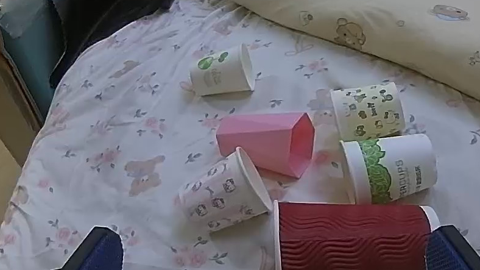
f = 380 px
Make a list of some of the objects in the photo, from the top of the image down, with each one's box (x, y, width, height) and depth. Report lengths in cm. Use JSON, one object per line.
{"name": "white patterned paper cup", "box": [189, 44, 66, 52], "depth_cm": 50.6}
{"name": "white green paper cup", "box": [331, 82, 74, 59], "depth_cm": 37.6}
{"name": "pink paper cup", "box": [216, 112, 99, 66], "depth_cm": 37.6}
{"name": "white green paper cup", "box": [342, 134, 95, 70], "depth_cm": 31.2}
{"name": "white patterned paper cup", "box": [179, 147, 93, 85], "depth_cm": 32.6}

